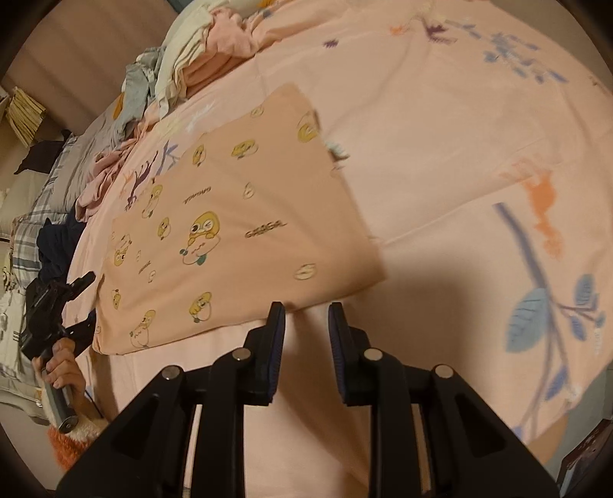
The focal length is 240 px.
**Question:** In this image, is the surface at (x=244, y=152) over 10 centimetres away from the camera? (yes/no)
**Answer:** Yes.

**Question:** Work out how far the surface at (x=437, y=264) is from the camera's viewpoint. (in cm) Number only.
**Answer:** 12.1

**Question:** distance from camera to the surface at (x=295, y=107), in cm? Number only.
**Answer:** 20.4

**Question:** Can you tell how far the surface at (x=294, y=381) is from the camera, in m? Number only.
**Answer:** 0.130

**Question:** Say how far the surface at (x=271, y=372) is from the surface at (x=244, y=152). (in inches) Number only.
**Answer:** 7.7

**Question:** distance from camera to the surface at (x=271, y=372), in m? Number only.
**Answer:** 0.074

